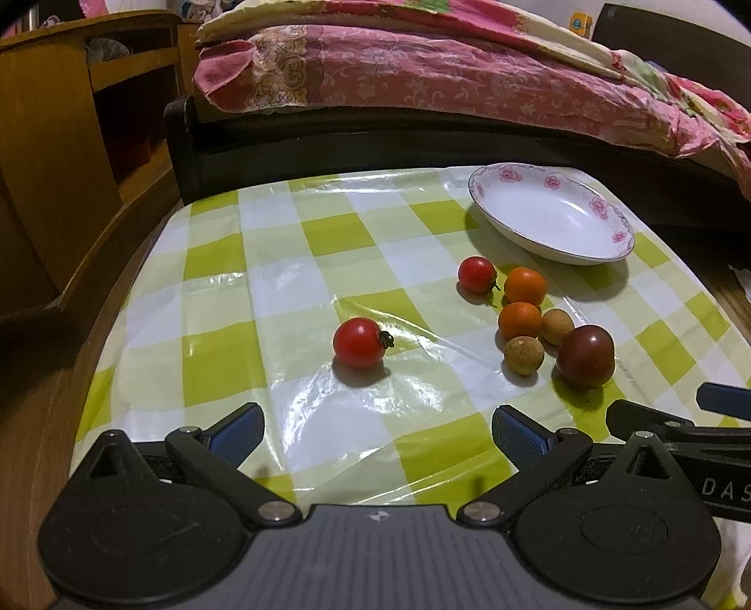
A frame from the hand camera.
In a mirrored copy of this image, which would be further right, the small red tomato at (x=361, y=344) or the small brown longan at (x=522, y=352)? Answer: the small red tomato
Moving the small orange at (x=520, y=318) only sideways to close the gap with the small red tomato at (x=361, y=344), does it go left or right? Answer: left
